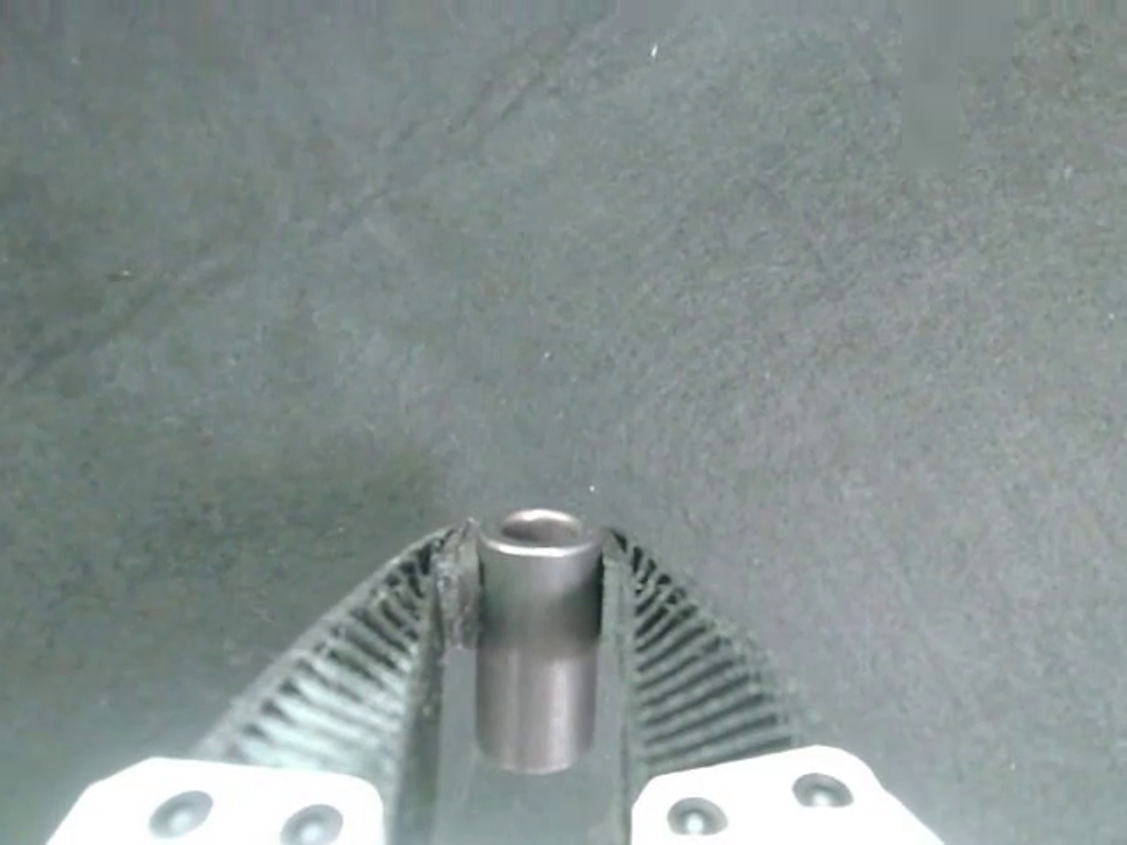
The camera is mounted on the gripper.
> Judging by the image, how wide do you think the dark sleeve is? In centimetres, please.
1.9
> What's the range from the camera to the dark sleeve? In centimetres, please.
12.4
> What length does the dark sleeve have? In centimetres, please.
4.2
